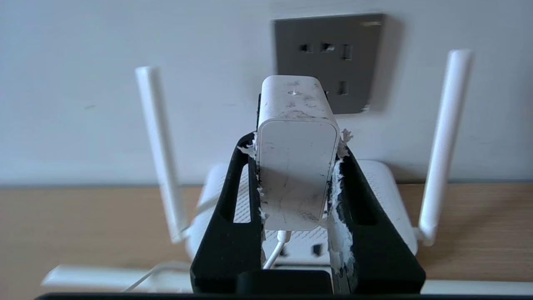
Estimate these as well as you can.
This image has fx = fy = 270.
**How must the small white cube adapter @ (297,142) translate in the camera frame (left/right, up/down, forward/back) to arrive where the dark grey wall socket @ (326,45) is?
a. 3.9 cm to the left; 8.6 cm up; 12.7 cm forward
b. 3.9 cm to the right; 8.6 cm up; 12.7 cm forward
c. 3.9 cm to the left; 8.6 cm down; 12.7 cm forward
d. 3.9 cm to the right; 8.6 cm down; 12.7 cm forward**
b.

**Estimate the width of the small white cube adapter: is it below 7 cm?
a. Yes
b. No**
a.

